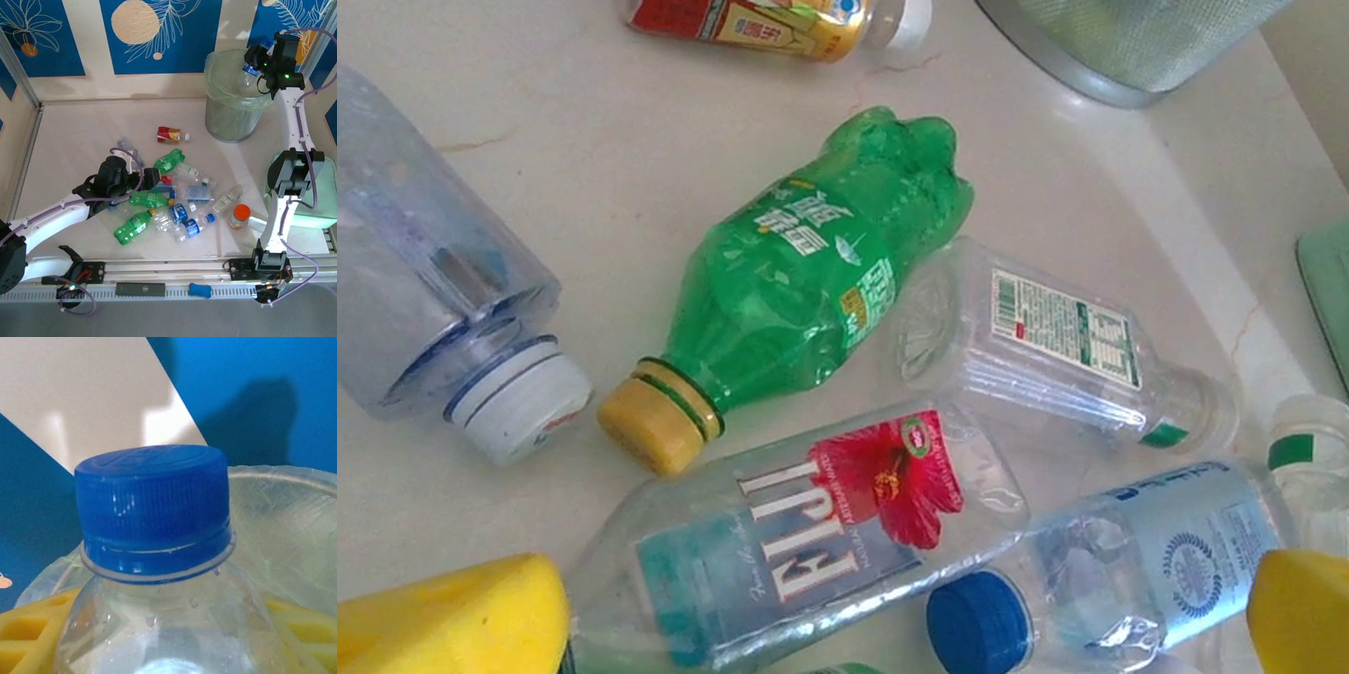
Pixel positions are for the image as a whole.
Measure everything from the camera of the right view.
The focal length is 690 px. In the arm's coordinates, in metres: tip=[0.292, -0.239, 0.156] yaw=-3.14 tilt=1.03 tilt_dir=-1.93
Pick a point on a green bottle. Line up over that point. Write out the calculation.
Green bottle: at (806, 275)
Going straight down, the gripper lands at: (719, 633)
Gap right in the picture ≈ 0.013 m
Gap up in the picture ≈ 0.100 m
Picture right, in the arm's axes = (cos(yaw), sin(yaw)) = (cos(-3.14), sin(-3.14)) = (-1.000, -0.002)
Picture up, in the arm's axes = (-sin(yaw), cos(yaw)) = (0.002, -1.000)
Move = gap right × picture right + gap up × picture up = 0.013 × (-1.000, -0.002) + 0.100 × (0.002, -1.000) = (-0.013, -0.100) m
Goal = tip + move = (0.292, -0.239) + (-0.013, -0.100) = (0.279, -0.339) m
Length of the move = √((-0.013)² + (-0.100)²) = 0.101 m
Lined up to begin with (within 0.02 m)? 0.101 ≥ 0.02, so no
